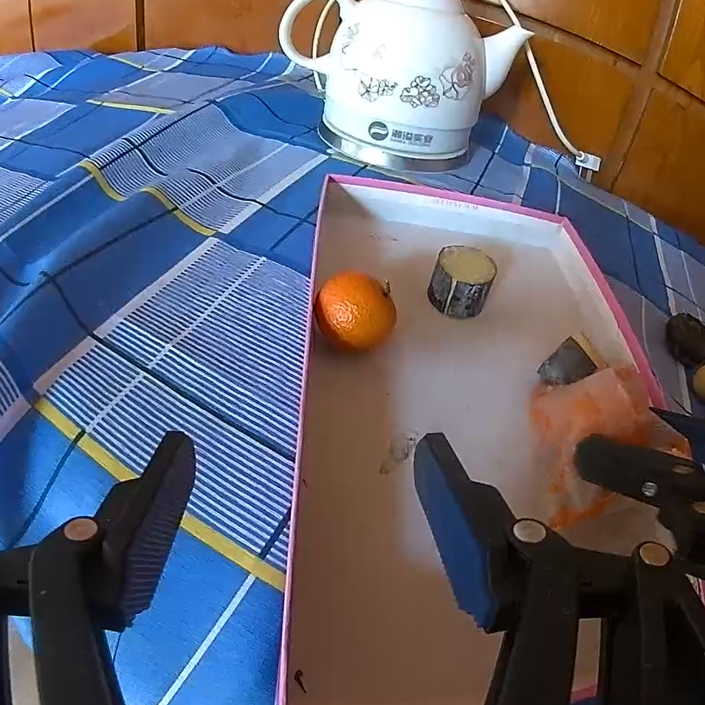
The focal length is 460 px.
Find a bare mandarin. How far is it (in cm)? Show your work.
Pixel: (355, 312)
Endpoints: (340, 272), (369, 350)
Size in the image = √((369 - 340)² + (350 - 272)²) = 83 px
Actual size ≈ 3.9 cm
Depth = focal length · actual size / size in the image = 460 · 3.9 / 83 = 21.6 cm
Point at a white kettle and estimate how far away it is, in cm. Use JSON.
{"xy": [407, 65], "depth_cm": 32.2}
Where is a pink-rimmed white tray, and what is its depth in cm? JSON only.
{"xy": [381, 582], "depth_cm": 14.8}
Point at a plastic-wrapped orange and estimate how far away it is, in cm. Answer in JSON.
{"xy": [587, 419], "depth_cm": 16.3}
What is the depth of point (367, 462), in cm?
18.4
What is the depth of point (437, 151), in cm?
38.0
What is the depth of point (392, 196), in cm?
30.5
